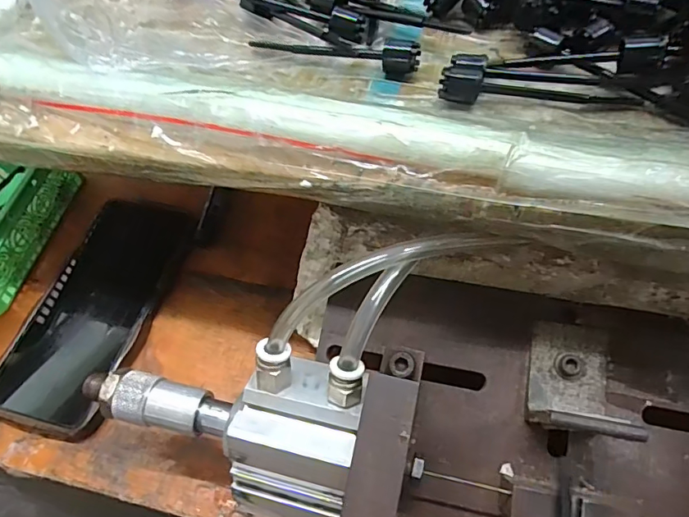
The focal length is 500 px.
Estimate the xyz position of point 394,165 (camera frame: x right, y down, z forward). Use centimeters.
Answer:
(2.0, -3.8, 20.0)

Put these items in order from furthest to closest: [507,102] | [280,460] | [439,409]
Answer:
[439,409] → [507,102] → [280,460]

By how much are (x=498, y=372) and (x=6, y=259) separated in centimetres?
32.4

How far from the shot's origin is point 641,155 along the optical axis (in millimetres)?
181

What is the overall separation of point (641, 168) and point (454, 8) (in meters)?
0.14

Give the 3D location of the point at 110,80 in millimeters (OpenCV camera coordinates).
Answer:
(-110, -84, 233)

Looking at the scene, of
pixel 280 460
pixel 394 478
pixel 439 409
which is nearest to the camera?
pixel 394 478

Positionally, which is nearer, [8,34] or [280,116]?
[280,116]

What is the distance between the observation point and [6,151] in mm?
249

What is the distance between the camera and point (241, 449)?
0.656 feet

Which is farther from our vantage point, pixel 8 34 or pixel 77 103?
pixel 8 34

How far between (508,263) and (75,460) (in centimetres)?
27.4

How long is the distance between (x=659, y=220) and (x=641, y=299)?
10.4 cm

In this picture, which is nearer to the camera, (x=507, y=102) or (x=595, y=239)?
(x=595, y=239)

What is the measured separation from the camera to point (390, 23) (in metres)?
0.26

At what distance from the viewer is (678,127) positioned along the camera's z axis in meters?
0.21

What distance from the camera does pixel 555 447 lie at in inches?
9.34

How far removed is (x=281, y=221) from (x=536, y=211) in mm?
221

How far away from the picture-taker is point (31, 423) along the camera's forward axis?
29.4 centimetres

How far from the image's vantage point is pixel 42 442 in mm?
295

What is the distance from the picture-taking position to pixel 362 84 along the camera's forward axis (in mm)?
240

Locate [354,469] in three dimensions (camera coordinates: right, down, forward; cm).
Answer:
(0.4, 7.7, 18.2)

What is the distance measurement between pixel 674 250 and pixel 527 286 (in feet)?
0.32
